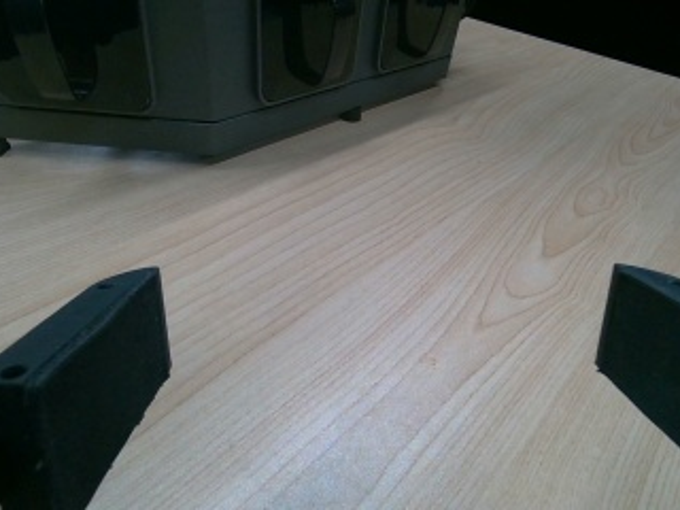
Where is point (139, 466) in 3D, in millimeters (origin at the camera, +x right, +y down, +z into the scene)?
(-64, 67, 144)

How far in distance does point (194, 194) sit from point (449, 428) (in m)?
0.184

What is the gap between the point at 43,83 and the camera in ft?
0.733

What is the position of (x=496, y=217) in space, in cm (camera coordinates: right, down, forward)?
(9.3, -2.2, 27.7)

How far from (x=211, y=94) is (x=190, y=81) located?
0.012m

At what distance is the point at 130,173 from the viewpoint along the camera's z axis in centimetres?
27.3

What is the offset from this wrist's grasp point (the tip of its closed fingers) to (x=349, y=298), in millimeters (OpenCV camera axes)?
(-4, 12, 99)

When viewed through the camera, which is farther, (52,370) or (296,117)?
(296,117)

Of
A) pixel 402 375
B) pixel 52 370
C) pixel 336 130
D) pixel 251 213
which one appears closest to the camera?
pixel 52 370

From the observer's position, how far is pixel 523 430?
0.554 ft

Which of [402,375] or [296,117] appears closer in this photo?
[402,375]

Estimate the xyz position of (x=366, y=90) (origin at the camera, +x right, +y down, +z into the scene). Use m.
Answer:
(0.020, -0.126, 0.352)

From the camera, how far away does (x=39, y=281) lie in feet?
0.657

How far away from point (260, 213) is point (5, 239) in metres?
0.123

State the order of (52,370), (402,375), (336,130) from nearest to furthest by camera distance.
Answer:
(52,370), (402,375), (336,130)

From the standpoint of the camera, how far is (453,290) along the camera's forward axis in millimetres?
224

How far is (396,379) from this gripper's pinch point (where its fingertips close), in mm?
80

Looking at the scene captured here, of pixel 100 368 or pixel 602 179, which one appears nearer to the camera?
pixel 100 368

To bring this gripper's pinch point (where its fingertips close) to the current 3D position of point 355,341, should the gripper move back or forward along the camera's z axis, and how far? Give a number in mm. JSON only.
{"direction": "forward", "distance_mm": 80}

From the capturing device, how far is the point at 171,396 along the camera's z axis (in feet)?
0.538

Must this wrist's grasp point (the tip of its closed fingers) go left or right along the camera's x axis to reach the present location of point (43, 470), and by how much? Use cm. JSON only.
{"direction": "left", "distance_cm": 4.7}

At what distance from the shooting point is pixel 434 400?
17.5 centimetres

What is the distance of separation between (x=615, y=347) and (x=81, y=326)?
97mm

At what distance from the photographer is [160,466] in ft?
0.477

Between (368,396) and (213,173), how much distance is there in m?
0.175

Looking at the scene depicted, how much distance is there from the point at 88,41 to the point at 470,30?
0.531 meters

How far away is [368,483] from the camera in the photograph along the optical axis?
148 millimetres
